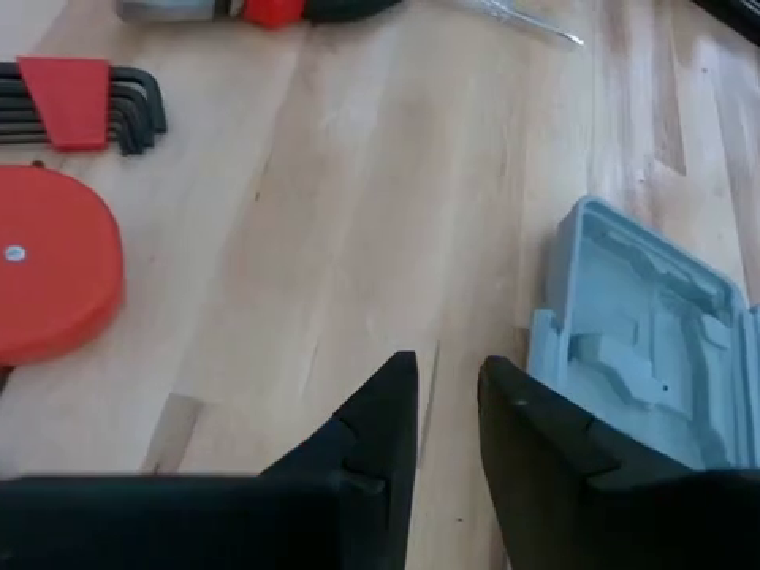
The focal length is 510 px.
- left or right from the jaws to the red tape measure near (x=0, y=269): left
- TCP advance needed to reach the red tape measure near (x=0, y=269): 1.5 in
